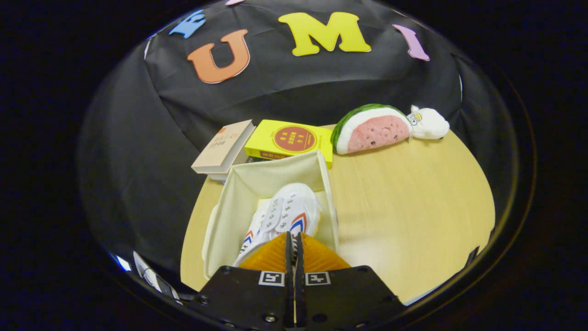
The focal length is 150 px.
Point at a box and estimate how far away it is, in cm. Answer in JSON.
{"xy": [256, 179], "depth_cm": 29.5}
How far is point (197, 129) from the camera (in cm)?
63.1
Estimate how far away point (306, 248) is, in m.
0.11
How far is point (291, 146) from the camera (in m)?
0.42
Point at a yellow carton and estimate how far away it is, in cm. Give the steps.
Position in the image: (282, 139)
Opposite edges: (250, 136), (332, 148)
Apparent size = √((332 - 250)² + (148 - 136)²) = 83 px
True size ≈ 25.3 cm
Distance = focal length × true size / apparent size = 150 × 25.3 / 83 = 45.7 cm
